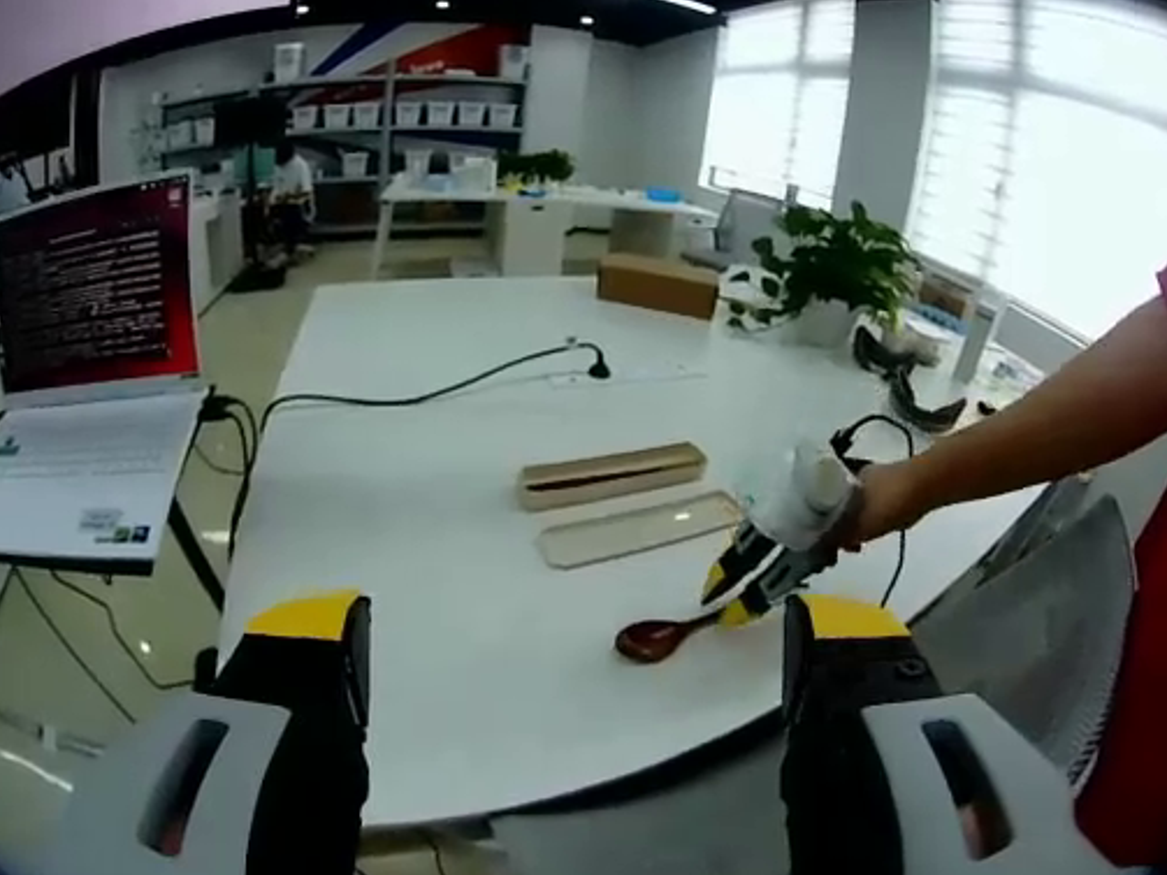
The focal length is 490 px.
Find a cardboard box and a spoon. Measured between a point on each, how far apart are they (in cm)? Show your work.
Cardboard box: pixel (639, 279), depth ≈ 119.9 cm
Spoon: pixel (648, 639), depth ≈ 37.3 cm
Offset in the image plane ≈ 46.6 cm
Depth offset = 119.9 − 37.3 = 82.6 cm
Straight-line distance = √(offset in the image plane² + depth offset²) = √(46.6² + 82.6²) = 94.8 cm
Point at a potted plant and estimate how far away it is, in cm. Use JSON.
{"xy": [843, 268], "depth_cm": 104.9}
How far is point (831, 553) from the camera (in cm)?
32.8
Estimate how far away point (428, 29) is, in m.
4.78
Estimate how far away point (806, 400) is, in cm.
85.6
